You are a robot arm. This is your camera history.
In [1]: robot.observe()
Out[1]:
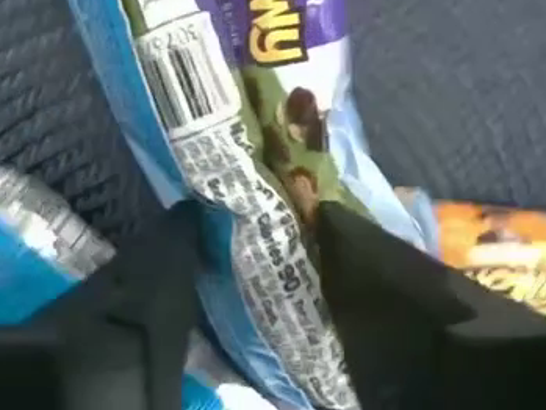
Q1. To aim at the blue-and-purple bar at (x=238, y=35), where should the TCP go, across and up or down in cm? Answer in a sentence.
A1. Move 0.5 centimetres to the left and 4.0 centimetres up to align with the blue-and-purple bar at (x=238, y=35).

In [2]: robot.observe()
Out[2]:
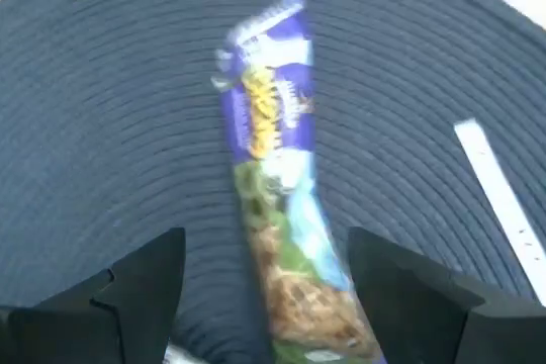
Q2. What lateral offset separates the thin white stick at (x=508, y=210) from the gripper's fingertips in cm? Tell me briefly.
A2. Should be 9.8 centimetres to the right.

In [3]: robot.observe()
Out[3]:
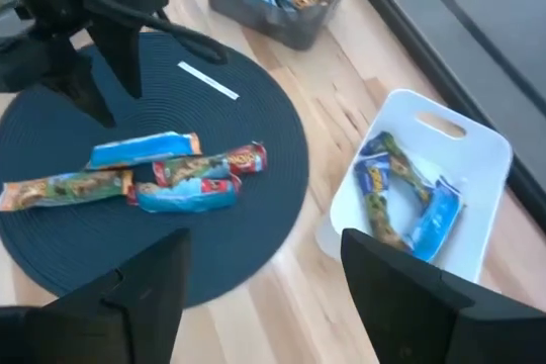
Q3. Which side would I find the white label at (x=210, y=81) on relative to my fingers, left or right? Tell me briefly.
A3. Looks like left.

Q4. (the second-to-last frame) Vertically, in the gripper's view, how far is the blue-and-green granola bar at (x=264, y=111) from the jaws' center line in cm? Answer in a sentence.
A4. Offset is 3.9 centimetres up.

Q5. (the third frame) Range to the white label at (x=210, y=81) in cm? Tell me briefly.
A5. 44.9 centimetres.

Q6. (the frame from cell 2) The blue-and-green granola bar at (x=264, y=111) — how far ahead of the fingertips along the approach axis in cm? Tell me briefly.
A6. Approx. 2.2 centimetres.

